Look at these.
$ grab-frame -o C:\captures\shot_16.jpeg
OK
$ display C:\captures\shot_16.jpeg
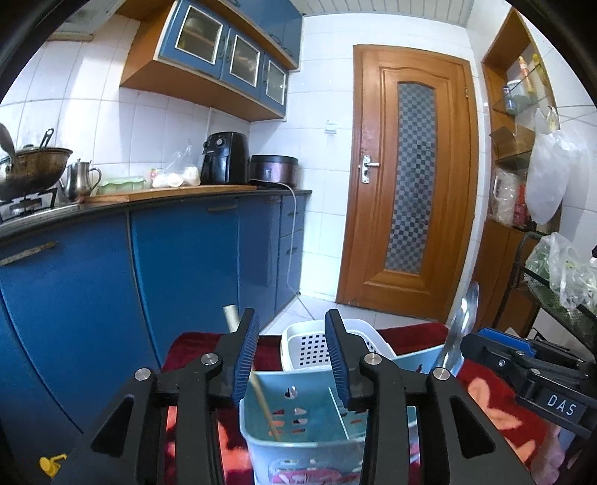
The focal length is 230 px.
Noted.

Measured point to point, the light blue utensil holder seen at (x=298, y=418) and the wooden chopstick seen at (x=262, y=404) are 2 in apart.
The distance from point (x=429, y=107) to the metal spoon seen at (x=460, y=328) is 61 in.
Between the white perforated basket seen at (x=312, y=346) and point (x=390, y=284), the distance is 52 in.
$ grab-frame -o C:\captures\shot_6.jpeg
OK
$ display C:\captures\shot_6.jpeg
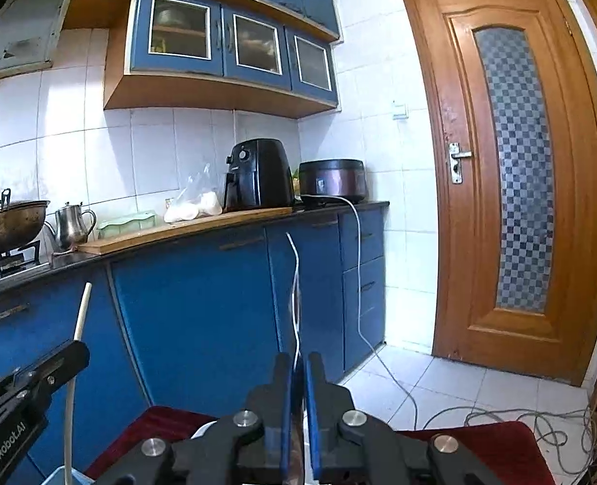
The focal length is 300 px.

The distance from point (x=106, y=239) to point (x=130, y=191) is 17 in.
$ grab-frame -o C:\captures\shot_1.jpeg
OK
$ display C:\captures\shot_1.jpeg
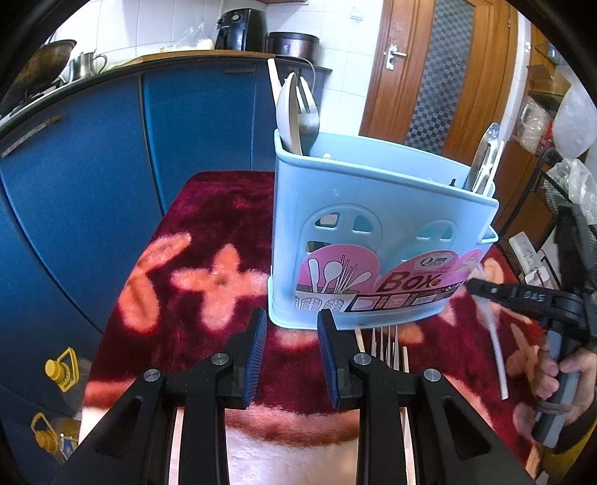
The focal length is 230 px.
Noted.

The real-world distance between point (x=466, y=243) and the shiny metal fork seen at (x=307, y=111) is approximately 6 in.
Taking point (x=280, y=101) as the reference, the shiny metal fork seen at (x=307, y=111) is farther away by 1 in.
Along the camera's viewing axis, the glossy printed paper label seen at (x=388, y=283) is 6 in out.
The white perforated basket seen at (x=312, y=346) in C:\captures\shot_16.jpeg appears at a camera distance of 12 in.
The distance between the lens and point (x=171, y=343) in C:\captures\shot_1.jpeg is 6 in.
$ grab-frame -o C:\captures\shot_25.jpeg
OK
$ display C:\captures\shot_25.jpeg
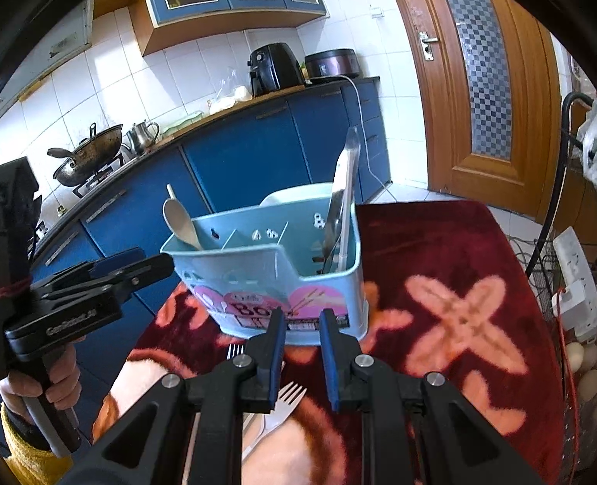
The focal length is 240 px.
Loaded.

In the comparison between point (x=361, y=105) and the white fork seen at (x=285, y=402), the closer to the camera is the white fork seen at (x=285, y=402).
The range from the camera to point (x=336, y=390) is 3 in.
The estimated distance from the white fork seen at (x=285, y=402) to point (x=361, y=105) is 55 in.
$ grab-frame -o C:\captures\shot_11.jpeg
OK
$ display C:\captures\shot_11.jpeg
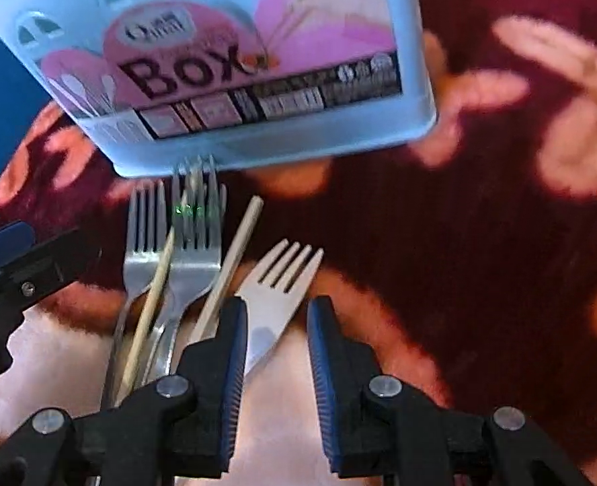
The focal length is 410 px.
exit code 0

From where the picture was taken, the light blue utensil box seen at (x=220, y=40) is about 5 in away.
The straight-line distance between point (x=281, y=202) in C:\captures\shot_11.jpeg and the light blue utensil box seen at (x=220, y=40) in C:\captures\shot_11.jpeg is 3 in.
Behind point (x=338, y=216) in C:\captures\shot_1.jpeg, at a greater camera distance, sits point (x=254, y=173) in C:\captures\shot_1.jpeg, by 11 in.
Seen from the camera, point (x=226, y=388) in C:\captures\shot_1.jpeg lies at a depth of 3 in.
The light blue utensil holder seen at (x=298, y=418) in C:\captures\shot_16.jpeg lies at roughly 7 in from the camera.
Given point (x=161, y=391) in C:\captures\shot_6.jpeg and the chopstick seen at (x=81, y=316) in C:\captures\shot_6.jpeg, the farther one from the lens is point (x=161, y=391) in C:\captures\shot_6.jpeg.
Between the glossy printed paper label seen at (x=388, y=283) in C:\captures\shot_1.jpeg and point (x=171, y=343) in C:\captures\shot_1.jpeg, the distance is 7 in.
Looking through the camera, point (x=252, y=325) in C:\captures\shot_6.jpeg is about 34 in away.
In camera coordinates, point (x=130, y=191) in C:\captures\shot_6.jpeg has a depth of 41 in.
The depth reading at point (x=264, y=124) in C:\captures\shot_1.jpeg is 35 in.
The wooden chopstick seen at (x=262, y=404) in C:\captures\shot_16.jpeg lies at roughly 6 in from the camera.
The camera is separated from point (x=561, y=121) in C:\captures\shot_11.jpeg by 6 in.
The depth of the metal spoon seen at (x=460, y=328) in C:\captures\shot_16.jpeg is 6 in.
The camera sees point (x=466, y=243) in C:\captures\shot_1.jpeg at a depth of 5 in.
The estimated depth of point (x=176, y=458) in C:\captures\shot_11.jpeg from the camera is 3 in.
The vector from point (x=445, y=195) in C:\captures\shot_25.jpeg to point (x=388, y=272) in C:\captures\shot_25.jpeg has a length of 54 in.
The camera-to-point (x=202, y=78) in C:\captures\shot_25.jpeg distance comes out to 39 in.
